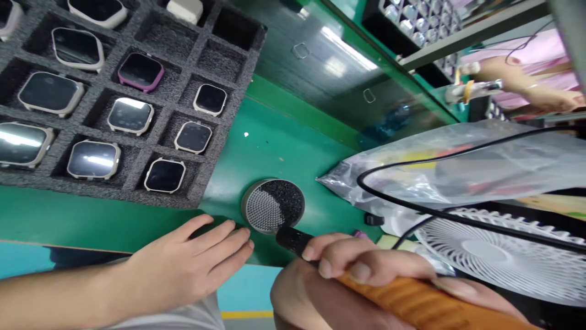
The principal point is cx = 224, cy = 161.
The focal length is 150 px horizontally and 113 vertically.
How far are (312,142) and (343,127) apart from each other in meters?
0.118

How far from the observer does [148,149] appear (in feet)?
0.516

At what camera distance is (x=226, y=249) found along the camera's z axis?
169 millimetres

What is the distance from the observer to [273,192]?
24.0 centimetres

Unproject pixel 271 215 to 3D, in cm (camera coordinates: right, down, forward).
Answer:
(7.9, 11.9, 24.2)

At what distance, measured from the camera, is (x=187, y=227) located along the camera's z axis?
0.175m

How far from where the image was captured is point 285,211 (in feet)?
0.825

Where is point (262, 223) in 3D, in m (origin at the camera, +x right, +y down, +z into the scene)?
(0.060, 0.133, 0.235)

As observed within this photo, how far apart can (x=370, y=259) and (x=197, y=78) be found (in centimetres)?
30.2

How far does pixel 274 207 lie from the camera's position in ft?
0.804

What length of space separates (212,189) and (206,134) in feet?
0.359

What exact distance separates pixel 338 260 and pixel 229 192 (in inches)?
5.82

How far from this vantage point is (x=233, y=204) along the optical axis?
0.229m

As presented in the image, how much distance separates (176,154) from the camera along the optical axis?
167 mm

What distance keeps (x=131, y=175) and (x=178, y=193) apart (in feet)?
0.193

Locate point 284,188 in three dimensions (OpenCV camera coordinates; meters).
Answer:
(0.100, 0.059, 0.243)

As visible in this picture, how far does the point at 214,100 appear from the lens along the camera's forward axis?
22.9 cm
